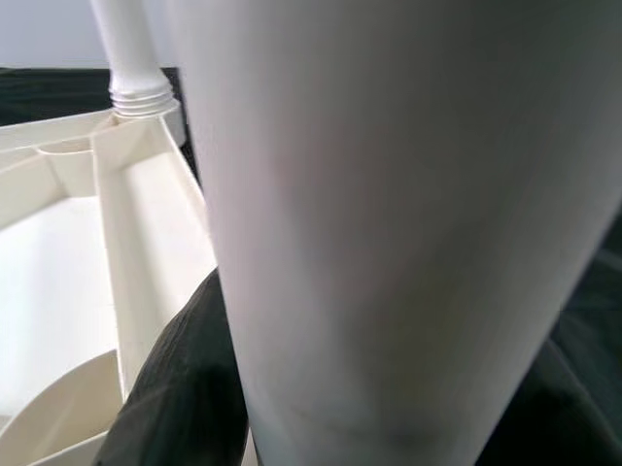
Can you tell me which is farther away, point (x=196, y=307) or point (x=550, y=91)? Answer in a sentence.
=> Between point (x=196, y=307) and point (x=550, y=91), the greater distance from the camera belongs to point (x=196, y=307).
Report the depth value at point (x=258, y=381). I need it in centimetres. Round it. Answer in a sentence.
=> In camera coordinates, point (x=258, y=381) has a depth of 6 cm.
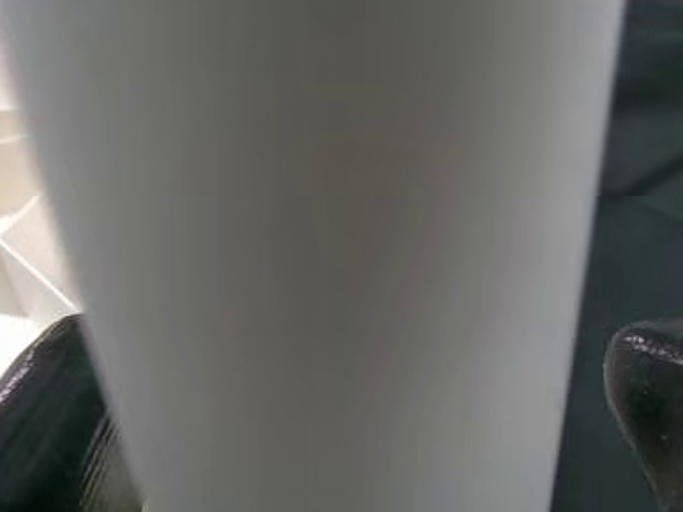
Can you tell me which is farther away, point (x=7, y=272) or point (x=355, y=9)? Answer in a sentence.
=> Between point (x=7, y=272) and point (x=355, y=9), the greater distance from the camera belongs to point (x=7, y=272).
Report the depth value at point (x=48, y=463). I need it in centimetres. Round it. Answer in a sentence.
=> In camera coordinates, point (x=48, y=463) has a depth of 6 cm.
